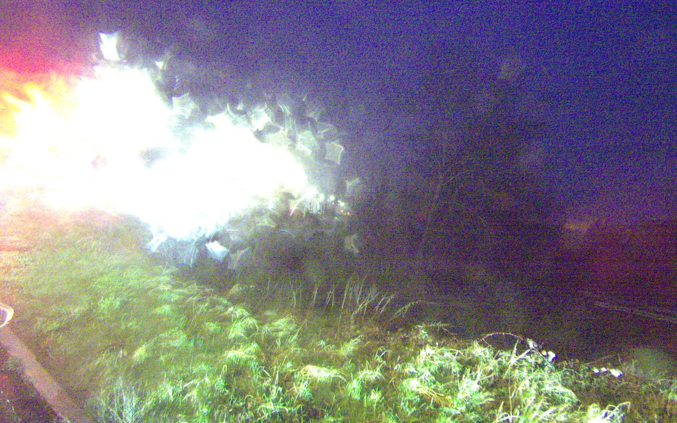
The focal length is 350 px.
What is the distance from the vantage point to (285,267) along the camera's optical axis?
2642 cm

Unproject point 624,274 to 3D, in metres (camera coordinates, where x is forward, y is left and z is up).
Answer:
(64.65, -52.89, -9.50)

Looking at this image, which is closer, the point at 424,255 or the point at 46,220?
the point at 46,220

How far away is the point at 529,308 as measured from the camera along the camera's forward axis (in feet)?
74.6

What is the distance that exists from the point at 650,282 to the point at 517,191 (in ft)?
205

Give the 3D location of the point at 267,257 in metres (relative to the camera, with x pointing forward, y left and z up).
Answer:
(29.43, 6.15, -2.97)

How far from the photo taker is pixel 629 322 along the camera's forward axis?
23008mm

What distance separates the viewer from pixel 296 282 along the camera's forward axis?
2336 cm

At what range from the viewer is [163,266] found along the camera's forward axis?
12.8 meters

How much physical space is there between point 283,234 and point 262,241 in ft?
7.21

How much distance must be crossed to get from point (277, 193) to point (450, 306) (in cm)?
2028

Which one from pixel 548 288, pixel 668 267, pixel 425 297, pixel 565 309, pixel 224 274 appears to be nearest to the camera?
pixel 224 274

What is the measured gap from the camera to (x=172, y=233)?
2021 cm

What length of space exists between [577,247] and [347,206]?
49477mm

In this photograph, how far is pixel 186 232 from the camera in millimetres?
21243

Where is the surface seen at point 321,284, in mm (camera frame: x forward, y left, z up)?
(23657, 1248, -4133)

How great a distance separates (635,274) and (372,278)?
6505 centimetres

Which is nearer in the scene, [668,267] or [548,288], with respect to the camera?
[548,288]

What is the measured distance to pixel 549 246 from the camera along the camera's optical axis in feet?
237

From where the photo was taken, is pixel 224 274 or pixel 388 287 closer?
pixel 224 274

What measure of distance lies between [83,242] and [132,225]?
397 inches

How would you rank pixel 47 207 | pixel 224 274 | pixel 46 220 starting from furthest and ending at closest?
pixel 224 274 > pixel 47 207 > pixel 46 220

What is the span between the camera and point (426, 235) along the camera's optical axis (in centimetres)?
2591
